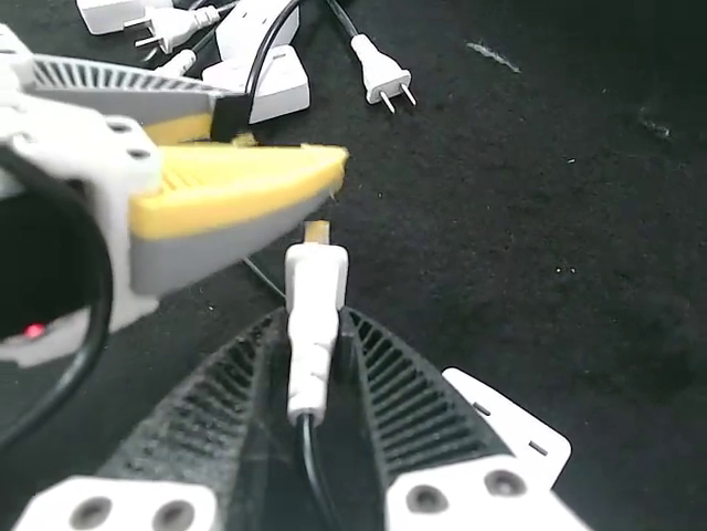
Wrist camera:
Q: Does the spot at pixel column 471, row 290 lie beyond 52 cm of the camera? Write 1 for yes and 0 for no.
A: 0
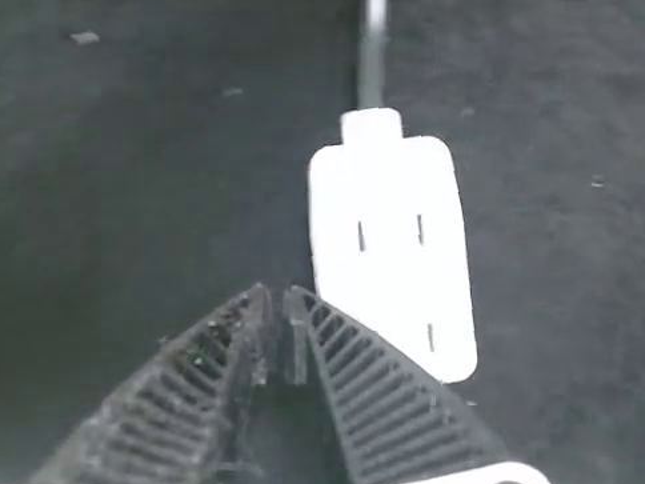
Q: Does the outlet socket seen at column 389, row 250 lie beyond 33 cm of the camera? Write 1 for yes and 0 for no.
A: 0
